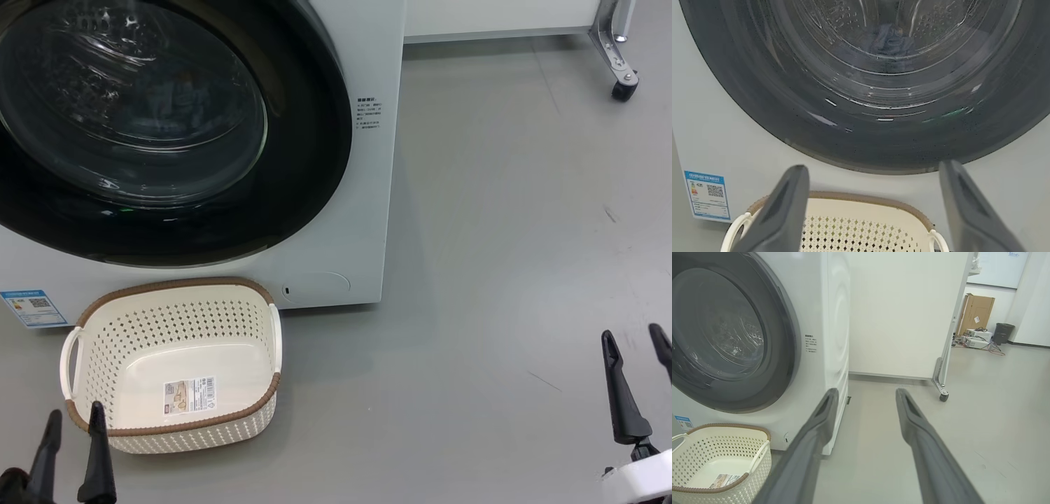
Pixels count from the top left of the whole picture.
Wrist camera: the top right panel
Teleop here, how wide is the blue label at pixel column 706, row 194 so I can set the jaws (cm)?
Answer:
approx. 6.2 cm
